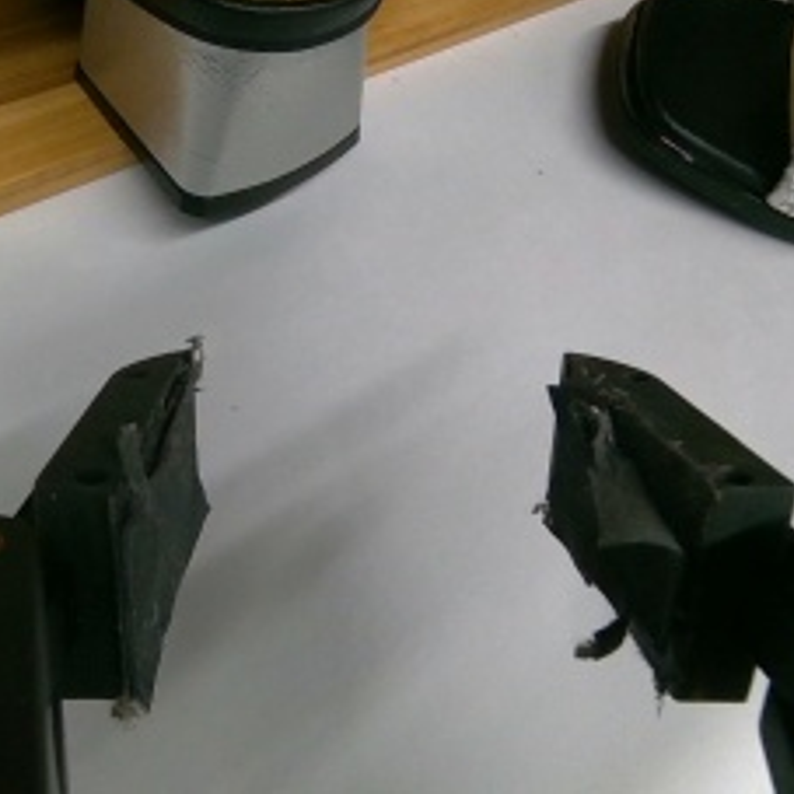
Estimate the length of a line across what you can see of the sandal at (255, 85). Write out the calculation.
Real span ~ 6.3 cm
Opposite edges: (85, 85), (362, 85)
Span in pixels = 362 - 85 = 277 px
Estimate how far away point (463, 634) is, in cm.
14.9
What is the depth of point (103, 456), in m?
0.08
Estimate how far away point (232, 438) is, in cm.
15.6
